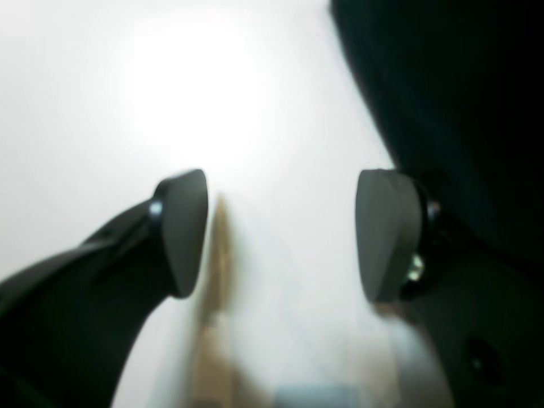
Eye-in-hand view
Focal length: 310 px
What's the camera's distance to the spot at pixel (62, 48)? The camera is 14.6 cm from the spot at pixel (62, 48).
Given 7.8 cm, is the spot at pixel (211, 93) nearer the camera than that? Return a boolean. false
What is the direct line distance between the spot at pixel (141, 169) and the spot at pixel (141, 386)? Straight line: 9.3 cm.
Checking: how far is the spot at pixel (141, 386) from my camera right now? Estimated at 13.1 cm.
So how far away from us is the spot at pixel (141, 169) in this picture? Looks like 13.8 cm.
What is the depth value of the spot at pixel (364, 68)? Somewhere near 13.6 cm.
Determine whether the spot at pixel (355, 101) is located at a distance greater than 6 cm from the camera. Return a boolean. true
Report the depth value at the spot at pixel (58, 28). It's about 14.7 cm away.
